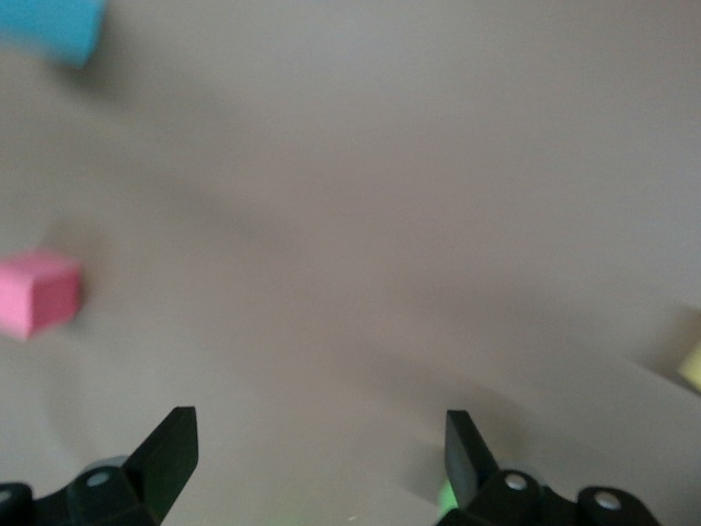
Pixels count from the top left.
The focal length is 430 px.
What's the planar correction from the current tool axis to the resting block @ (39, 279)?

Left 0.295 meters, up 0.016 meters

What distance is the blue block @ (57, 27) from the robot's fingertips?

0.408 meters

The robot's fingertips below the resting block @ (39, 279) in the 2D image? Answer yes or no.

Yes

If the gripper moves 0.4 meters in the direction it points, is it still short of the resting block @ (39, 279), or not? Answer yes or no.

No

